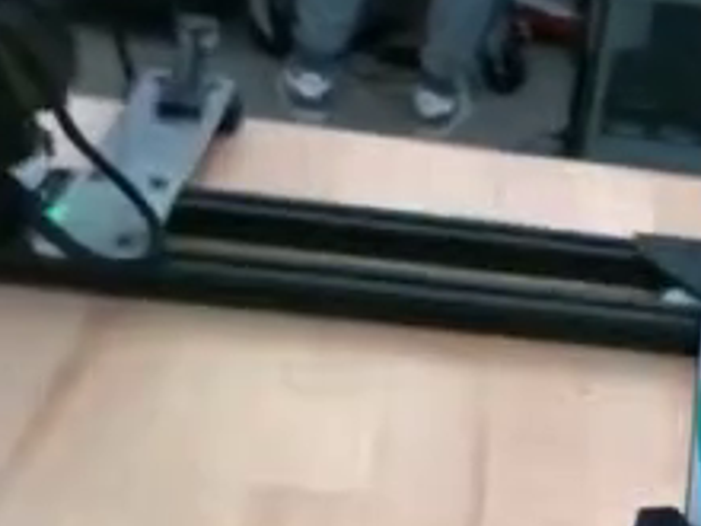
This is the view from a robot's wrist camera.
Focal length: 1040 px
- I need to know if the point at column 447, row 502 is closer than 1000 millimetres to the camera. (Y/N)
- Y.
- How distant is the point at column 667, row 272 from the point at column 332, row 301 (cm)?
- 17.2 centimetres or so.
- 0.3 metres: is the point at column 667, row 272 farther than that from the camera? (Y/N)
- Y.
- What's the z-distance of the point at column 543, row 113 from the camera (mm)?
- Looks like 2512 millimetres.
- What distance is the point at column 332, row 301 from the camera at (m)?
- Around 0.518 metres.
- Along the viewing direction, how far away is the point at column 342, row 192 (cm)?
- That's 60.0 centimetres.
